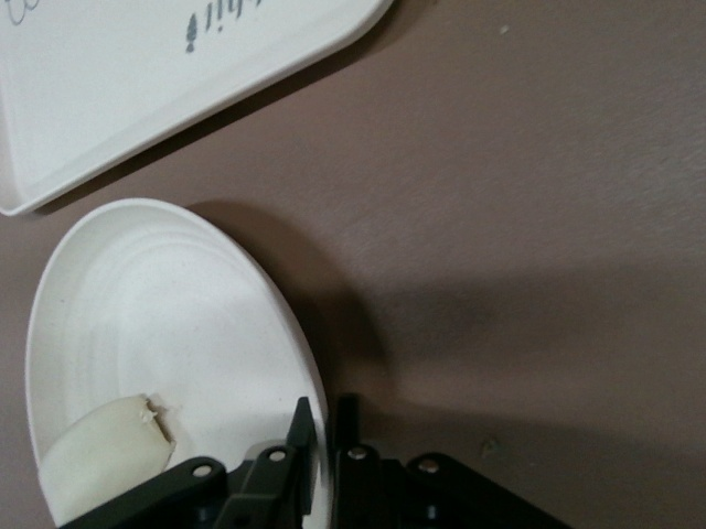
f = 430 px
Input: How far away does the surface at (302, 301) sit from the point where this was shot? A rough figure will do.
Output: Maybe 17cm.
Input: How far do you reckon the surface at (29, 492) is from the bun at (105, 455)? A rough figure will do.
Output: They're about 17cm apart.
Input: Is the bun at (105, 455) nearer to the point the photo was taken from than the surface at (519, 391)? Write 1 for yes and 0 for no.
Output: 0
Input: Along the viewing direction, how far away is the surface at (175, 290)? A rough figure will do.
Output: I'd estimate 19cm.
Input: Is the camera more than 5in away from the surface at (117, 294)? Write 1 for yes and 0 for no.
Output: 1
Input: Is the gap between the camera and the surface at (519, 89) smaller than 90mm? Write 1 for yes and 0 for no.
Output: 0
